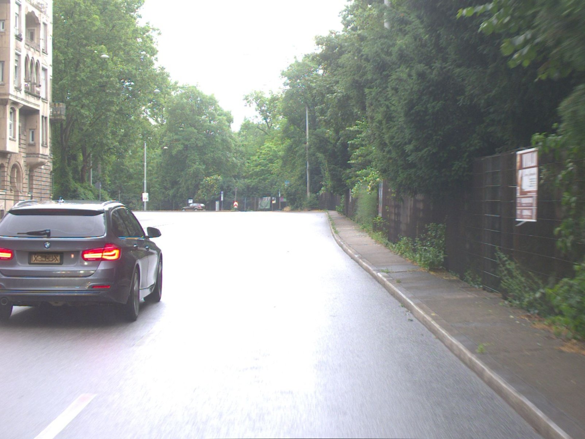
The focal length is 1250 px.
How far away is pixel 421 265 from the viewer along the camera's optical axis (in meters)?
24.9

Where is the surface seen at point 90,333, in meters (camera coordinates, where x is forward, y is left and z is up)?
(13.76, 2.21, -1.24)

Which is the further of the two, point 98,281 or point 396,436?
point 98,281

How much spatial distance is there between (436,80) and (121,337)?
7348mm

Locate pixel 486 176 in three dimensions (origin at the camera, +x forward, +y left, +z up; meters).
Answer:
(18.97, -2.94, 0.65)

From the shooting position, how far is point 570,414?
8.06m

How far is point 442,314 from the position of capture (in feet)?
48.5

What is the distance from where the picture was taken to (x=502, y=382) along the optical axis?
9733mm

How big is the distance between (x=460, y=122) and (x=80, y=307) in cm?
762

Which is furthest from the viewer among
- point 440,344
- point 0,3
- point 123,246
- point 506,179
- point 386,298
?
point 0,3

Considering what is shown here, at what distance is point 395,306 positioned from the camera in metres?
17.5

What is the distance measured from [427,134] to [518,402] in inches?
407

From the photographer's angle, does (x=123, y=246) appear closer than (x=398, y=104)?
Yes

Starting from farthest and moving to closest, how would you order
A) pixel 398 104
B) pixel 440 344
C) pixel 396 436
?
pixel 398 104
pixel 440 344
pixel 396 436

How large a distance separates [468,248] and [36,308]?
877 cm

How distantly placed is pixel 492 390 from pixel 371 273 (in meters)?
14.8

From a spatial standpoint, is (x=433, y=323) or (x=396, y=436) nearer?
(x=396, y=436)

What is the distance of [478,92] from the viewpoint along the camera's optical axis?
19.3 metres

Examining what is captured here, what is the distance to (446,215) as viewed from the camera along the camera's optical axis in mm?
24496

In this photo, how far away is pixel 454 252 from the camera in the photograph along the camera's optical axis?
22.9m

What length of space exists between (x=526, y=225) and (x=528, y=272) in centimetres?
98

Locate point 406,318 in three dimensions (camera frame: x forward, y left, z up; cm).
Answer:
(1571, -144, -124)

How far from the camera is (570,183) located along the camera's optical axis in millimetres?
12449
